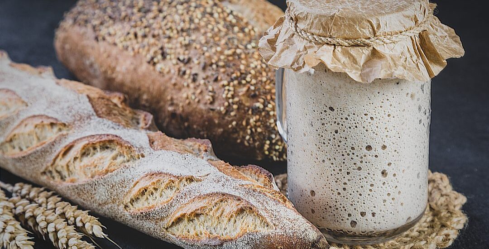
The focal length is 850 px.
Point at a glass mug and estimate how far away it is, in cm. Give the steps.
Location: (355, 152)
Opposite edges: (318, 65), (391, 237)
Apparent span = sqrt((391 - 318)^2 + (237 - 65)^2) = 187 px
Real span ≈ 10.6 cm
Depth = focal length * real span / apparent span = 850 * 10.6 / 187 = 48.2 cm
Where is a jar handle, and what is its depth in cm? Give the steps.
Location: (281, 102)
Opposite edges: (279, 68), (286, 143)
Apparent span = sqrt((286 - 279)^2 + (143 - 68)^2) = 75 px
Real span ≈ 4.8 cm
Depth = focal length * real span / apparent span = 850 * 4.8 / 75 = 54.4 cm
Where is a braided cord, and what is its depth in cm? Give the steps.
Location: (360, 40)
Opposite edges: (294, 31), (426, 29)
Apparent span = sqrt((426 - 294)^2 + (31 - 29)^2) = 132 px
Real span ≈ 6.9 cm
Depth = focal length * real span / apparent span = 850 * 6.9 / 132 = 44.4 cm
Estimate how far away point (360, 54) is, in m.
0.436
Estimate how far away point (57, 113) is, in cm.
58.0
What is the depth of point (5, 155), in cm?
59.0
